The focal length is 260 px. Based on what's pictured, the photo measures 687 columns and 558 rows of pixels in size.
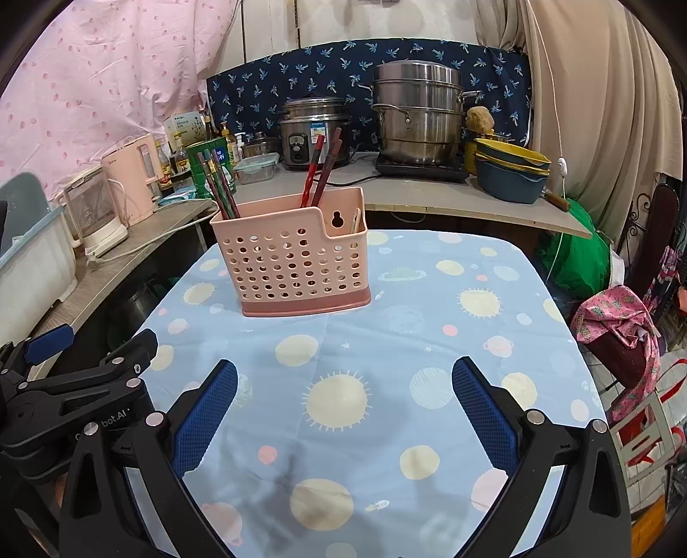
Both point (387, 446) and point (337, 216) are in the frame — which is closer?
point (387, 446)

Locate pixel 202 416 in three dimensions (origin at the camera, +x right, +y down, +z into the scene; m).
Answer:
(-0.050, 0.045, 0.075)

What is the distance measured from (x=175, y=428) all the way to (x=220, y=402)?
0.091 feet

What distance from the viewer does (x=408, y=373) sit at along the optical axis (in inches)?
10.60

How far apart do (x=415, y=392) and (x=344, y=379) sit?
7.6 centimetres

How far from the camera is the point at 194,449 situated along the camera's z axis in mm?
66

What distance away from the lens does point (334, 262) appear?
1.047 ft

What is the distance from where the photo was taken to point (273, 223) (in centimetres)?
28.0

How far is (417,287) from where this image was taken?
38.2 cm

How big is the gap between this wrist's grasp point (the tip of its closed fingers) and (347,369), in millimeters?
160

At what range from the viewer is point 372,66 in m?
0.78

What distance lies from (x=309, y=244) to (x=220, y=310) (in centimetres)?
18.9

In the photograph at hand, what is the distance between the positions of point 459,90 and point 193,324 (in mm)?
859

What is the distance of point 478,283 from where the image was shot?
37.8cm

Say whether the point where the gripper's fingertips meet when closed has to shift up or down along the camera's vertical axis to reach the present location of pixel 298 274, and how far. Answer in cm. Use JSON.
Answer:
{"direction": "up", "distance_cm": 5.4}

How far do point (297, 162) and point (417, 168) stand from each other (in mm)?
399

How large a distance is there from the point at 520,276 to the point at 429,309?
0.20m

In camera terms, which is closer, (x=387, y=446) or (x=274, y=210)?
(x=387, y=446)

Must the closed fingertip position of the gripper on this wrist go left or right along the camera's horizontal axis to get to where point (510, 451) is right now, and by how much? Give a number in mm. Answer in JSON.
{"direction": "right", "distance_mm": 48}

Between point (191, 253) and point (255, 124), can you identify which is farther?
point (255, 124)

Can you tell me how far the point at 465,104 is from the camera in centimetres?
79.7

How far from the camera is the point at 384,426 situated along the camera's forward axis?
224 mm

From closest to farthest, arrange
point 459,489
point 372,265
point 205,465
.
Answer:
1. point 459,489
2. point 205,465
3. point 372,265

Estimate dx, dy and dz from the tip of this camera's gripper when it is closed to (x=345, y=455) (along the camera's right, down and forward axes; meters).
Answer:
(-0.001, 0.113, 0.077)

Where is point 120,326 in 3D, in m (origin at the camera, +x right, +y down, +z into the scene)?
(-0.606, 0.103, 0.521)

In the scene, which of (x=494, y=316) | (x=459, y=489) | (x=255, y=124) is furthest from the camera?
(x=255, y=124)

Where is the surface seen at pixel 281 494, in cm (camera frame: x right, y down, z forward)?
(-5.5, 18.0, 17.7)
